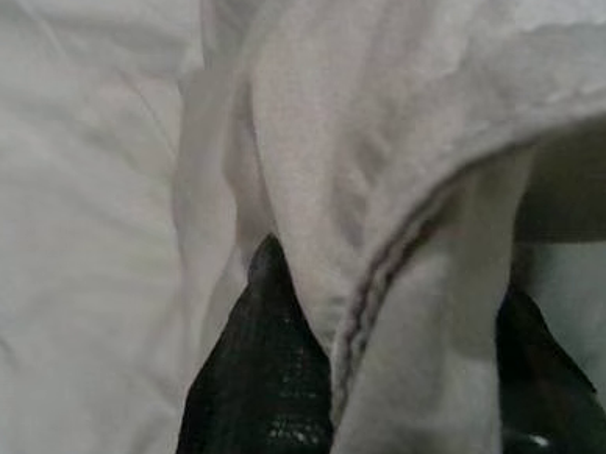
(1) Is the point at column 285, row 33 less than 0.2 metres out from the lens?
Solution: Yes.
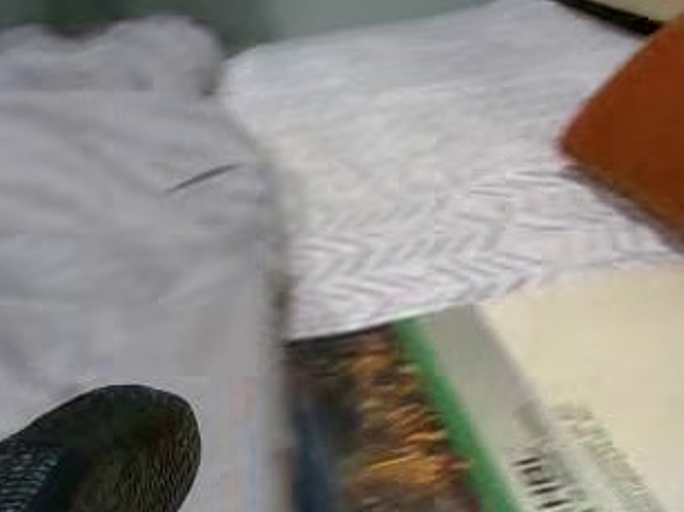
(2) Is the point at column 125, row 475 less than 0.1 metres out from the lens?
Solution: Yes.
